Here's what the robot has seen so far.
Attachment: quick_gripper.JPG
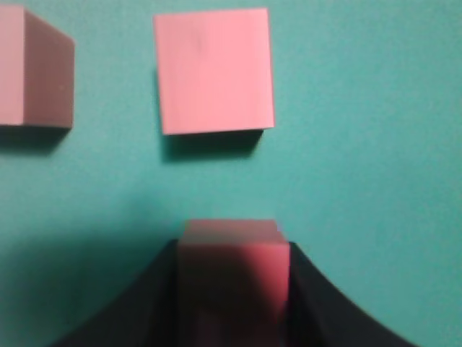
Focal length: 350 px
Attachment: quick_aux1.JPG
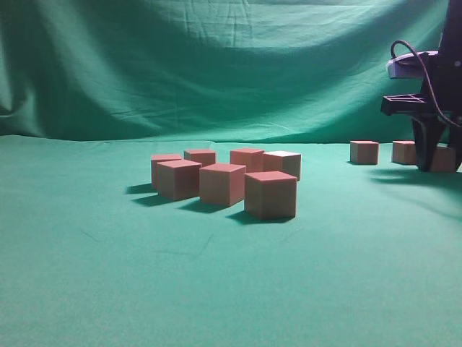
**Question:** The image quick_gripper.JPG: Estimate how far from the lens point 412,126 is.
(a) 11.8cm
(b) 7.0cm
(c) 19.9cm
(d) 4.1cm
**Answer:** a

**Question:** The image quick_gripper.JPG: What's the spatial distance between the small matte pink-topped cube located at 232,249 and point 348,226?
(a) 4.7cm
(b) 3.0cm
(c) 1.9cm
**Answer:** a

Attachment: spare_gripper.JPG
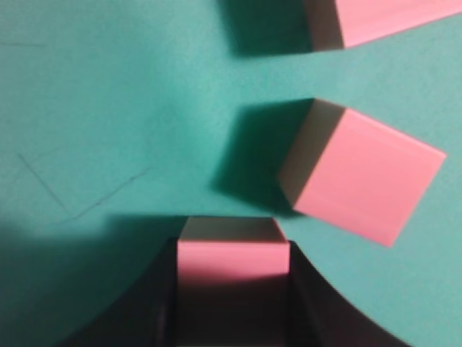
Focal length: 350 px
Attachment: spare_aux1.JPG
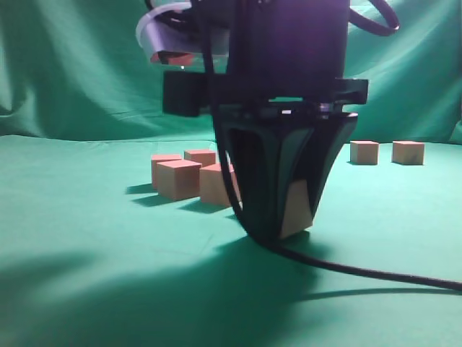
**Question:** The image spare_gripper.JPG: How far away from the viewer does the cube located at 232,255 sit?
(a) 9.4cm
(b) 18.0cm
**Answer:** a

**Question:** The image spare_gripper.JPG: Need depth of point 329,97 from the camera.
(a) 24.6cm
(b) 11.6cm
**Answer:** b

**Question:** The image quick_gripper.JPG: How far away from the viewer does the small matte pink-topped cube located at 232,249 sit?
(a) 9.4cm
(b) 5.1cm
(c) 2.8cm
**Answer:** a

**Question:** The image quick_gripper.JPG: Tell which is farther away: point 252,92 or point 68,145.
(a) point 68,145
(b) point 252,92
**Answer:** a

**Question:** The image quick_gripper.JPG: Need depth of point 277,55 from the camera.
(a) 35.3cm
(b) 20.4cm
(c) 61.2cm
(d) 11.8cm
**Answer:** d

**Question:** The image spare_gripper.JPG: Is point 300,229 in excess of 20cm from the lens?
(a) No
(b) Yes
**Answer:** a

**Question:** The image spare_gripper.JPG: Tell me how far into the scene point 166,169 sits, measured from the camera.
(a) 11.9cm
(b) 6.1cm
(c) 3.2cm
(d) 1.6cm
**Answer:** a

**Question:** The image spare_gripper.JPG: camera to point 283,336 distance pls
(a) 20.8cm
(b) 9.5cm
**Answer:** b

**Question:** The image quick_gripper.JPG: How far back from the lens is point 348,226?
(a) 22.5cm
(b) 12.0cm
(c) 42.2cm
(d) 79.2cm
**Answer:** b

